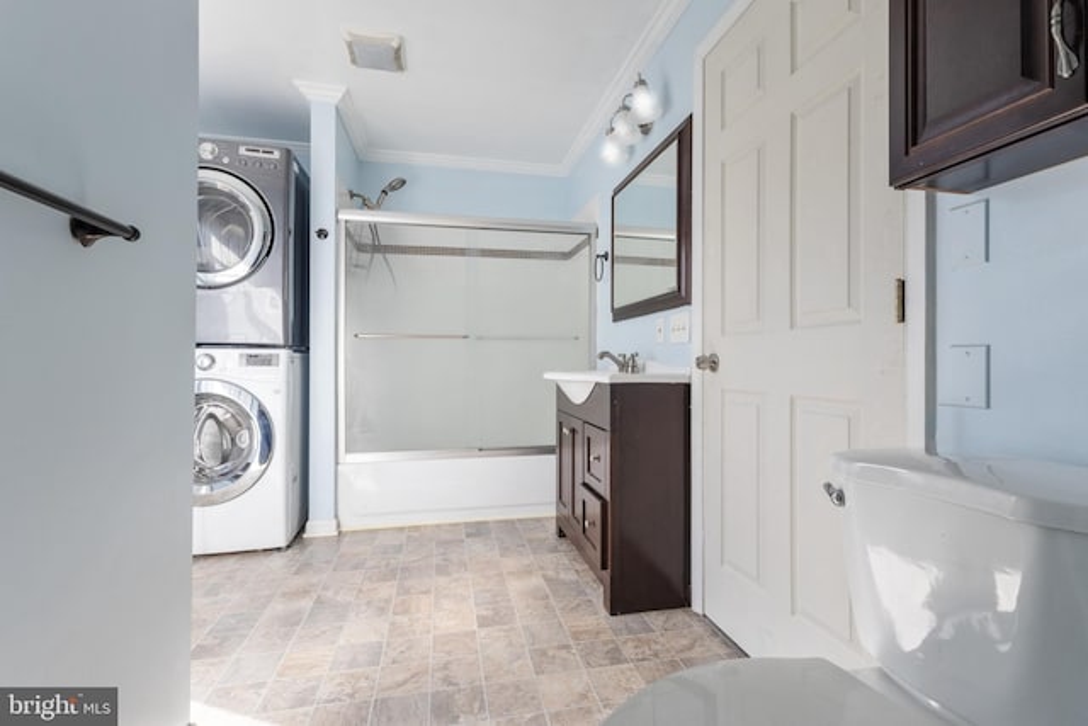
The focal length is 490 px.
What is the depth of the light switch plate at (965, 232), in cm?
90.1
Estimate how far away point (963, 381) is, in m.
0.908
